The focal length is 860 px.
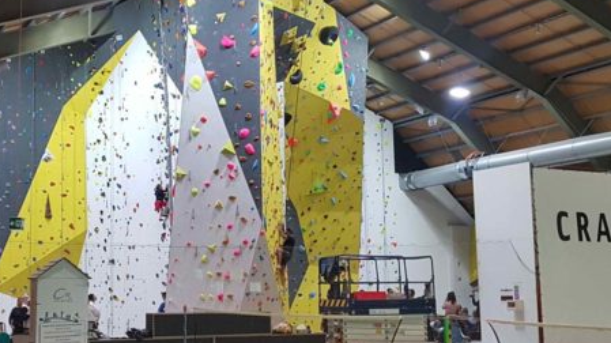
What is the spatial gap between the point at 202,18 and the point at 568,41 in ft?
38.0

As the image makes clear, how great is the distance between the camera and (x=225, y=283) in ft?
52.9

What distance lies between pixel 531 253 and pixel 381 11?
938 centimetres

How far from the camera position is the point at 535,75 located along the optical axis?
25987 millimetres

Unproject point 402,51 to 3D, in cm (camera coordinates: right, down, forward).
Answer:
(294, -369, 2669)

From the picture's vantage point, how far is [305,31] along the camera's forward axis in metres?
19.1

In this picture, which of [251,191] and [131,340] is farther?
[251,191]

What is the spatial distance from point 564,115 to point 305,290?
10.9 meters

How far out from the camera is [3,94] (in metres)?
21.0

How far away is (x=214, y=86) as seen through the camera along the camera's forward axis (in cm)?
1646

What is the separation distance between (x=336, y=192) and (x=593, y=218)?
605 cm

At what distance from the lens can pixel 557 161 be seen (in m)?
26.3

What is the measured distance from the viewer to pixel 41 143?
2125 centimetres

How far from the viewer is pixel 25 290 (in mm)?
20562

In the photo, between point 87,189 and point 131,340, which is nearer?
point 131,340

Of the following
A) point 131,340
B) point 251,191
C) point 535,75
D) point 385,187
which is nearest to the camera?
point 131,340

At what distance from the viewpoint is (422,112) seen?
29431 mm

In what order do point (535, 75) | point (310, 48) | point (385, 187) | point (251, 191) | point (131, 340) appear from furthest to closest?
point (385, 187)
point (535, 75)
point (310, 48)
point (251, 191)
point (131, 340)

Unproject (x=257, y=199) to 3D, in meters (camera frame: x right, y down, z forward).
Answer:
(-0.89, 0.52, 16.12)

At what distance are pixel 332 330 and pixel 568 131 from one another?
12.2m

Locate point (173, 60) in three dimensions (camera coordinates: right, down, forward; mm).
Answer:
(-2909, -2446, 18797)

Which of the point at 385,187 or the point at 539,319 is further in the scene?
the point at 385,187

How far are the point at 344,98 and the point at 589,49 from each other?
24.9 ft
